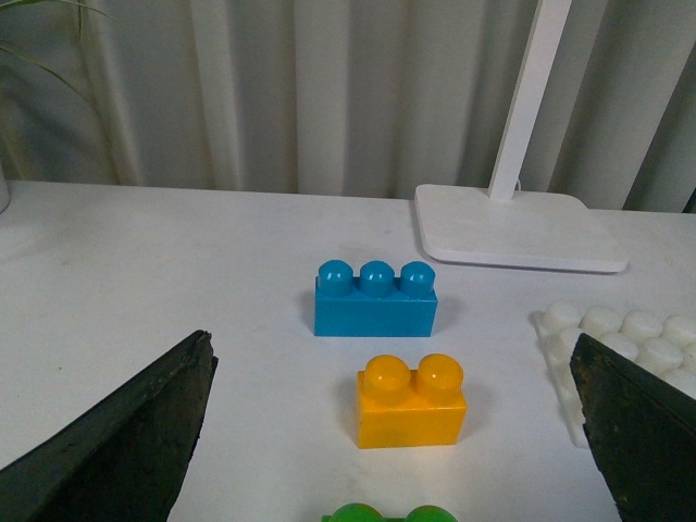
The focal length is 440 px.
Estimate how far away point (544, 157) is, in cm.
57.7
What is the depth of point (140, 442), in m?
0.07
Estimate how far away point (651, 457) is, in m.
0.08
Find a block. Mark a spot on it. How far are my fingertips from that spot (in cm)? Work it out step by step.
Where the fingertips would meet: at (391, 346), depth ~ 10.2 cm
Block: at (375, 303), depth ~ 32.9 cm
Forward = object depth - fingertip depth = 32.9 - 10.2 = 22.7 cm
Right of the fingertips ~ 1.1 cm
Down from the fingertips ~ 0.9 cm
Distance = sqrt(forward**2 + right**2 + down**2) = sqrt(22.7**2 + 1.1**2 + 0.9**2) = 22.7 cm
